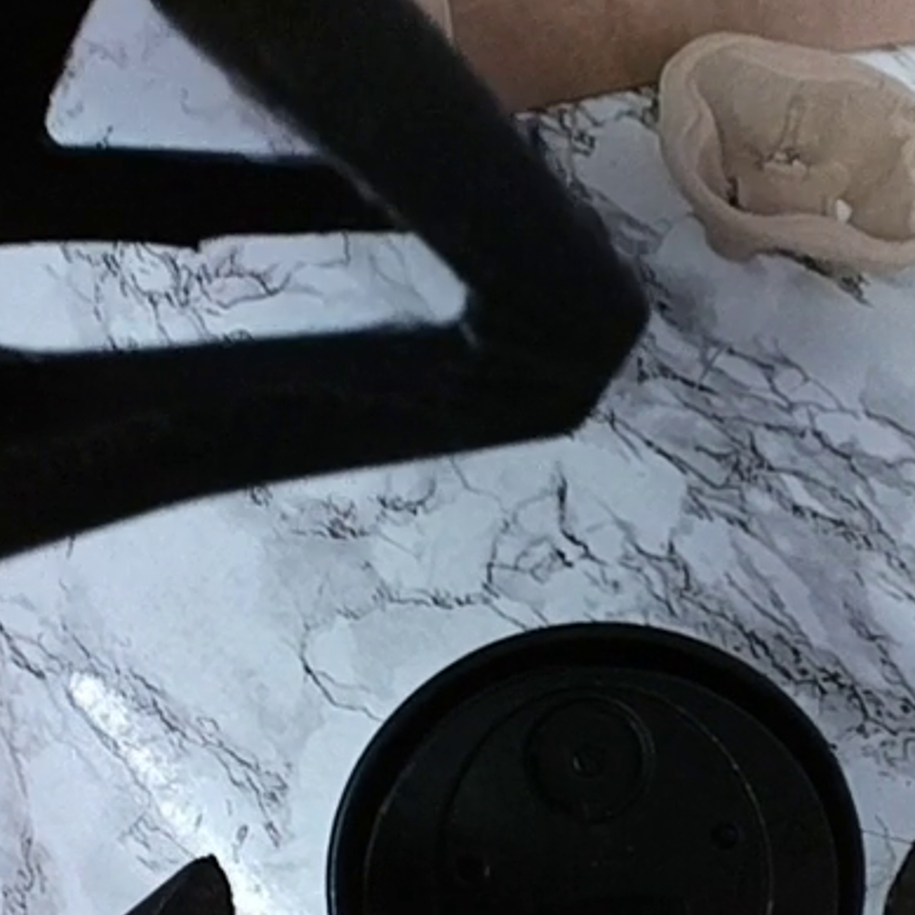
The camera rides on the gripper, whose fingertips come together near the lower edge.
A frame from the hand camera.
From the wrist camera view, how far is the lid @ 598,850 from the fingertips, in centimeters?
2 cm
